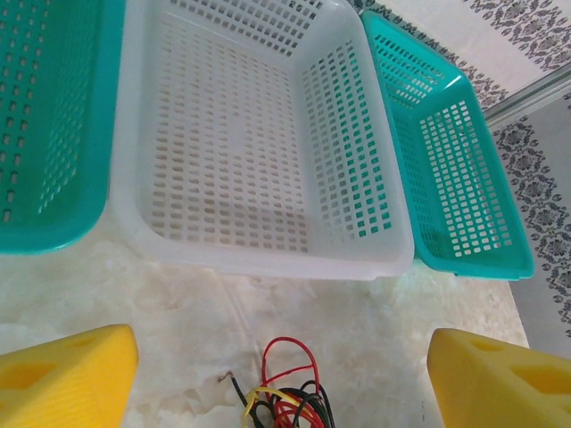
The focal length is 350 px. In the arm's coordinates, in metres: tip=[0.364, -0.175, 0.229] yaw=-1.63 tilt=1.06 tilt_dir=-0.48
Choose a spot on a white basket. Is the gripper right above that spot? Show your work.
White basket: pixel (254, 160)
Spot straight below the gripper: (107, 374)
Gap right in the image ~ 0.103 m
Gap up in the image ~ 0.219 m
Image right, in the arm's axes = (cos(yaw), sin(yaw)) = (cos(-1.63), sin(-1.63)) = (-0.059, -0.998)
Image up, in the arm's axes = (-sin(yaw), cos(yaw)) = (0.998, -0.059)
Move = gap right * image right + gap up * image up = 0.103 * (-0.059, -0.998) + 0.219 * (0.998, -0.059) = (0.212, -0.116) m
Goal = tip + move = (0.364, -0.175) + (0.212, -0.116) = (0.576, -0.291) m
Length of the move = sqrt(0.212**2 + (-0.116)**2) = 0.242 m
Lined up (within 0.02 m)? 0.242 >= 0.02, so no
